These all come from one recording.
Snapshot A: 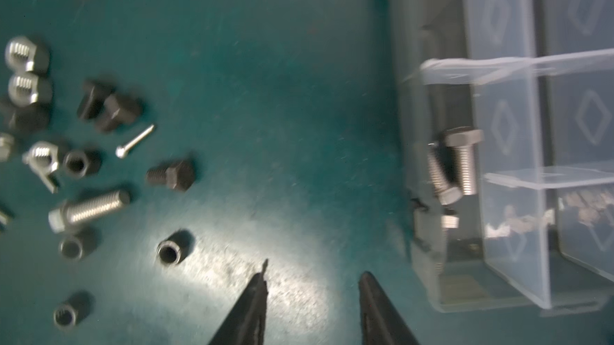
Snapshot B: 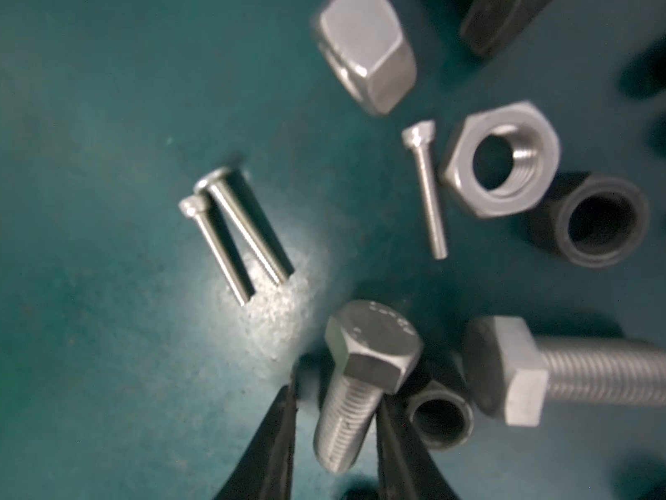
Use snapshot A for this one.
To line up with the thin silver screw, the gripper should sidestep left.
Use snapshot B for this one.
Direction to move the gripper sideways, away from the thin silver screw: right.
